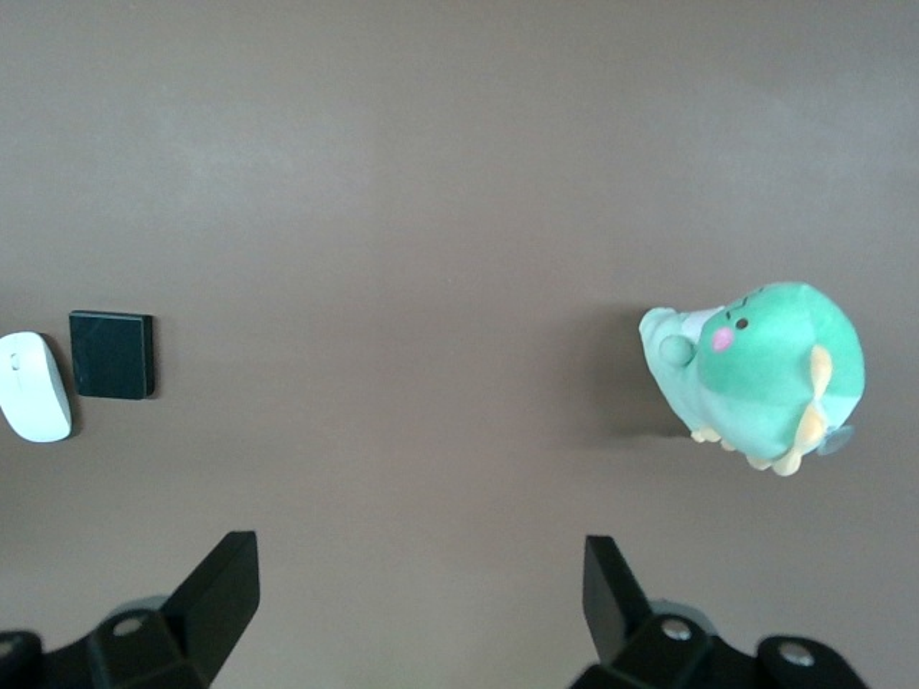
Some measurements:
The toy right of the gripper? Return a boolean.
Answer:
true
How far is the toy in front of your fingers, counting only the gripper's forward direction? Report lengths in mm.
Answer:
201
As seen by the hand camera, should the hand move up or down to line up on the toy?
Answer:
up
